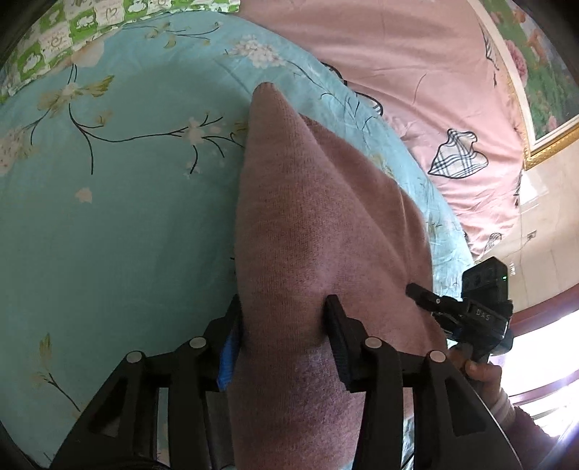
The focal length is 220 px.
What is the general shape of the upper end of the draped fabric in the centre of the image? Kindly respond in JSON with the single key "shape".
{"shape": "pointed"}
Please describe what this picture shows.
Black gripper fingers are positioned at a draped, dusty pink piece of fabric above a blue-green surface with a floral branch pattern, with a black camera, a hand and further patterned fabric visible to the right.
Distance of the surface at 187,131 from the lens?
15.5 centimetres
Between the surface at 353,257 and the pink knit garment seen at 318,224, which is nearer the lens?
the pink knit garment seen at 318,224
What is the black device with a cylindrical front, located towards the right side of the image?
A camera
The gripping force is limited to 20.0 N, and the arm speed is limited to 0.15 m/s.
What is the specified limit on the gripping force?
20.0 N
how far away is the surface at 228,60 from the camera in this shot
18.7 centimetres
